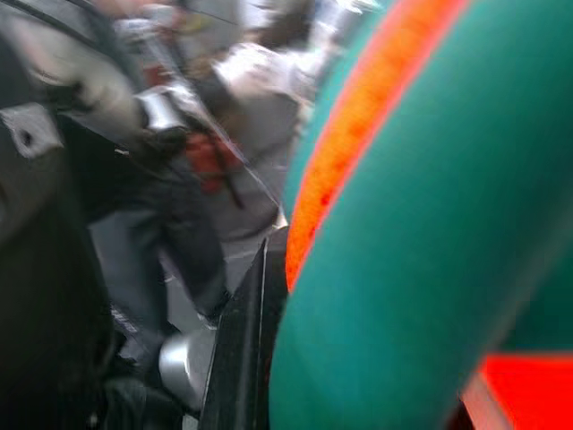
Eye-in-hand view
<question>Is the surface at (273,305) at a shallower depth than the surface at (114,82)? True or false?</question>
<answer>True</answer>
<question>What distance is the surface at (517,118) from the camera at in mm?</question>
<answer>Approx. 45 mm</answer>
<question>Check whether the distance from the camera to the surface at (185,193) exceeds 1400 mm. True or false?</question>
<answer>False</answer>
